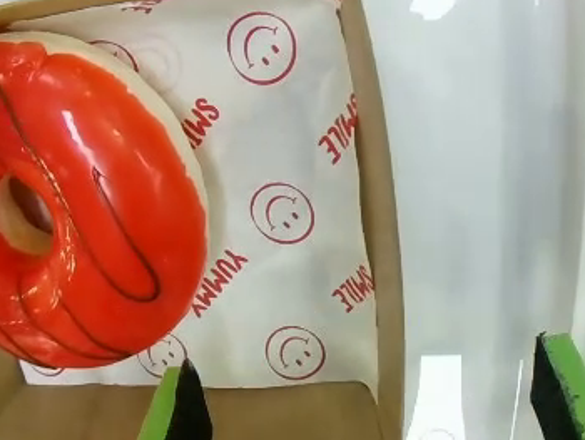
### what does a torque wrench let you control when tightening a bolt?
the torque applied to it

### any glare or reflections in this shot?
yes, some bright glare spots

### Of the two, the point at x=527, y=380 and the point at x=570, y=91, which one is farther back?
the point at x=527, y=380

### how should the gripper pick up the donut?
gently, by its sides, without squeezing hard

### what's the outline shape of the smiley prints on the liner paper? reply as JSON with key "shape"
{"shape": "circle"}

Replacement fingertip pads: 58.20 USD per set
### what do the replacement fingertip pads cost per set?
The replacement fingertip pads cost 58.20 USD per set.

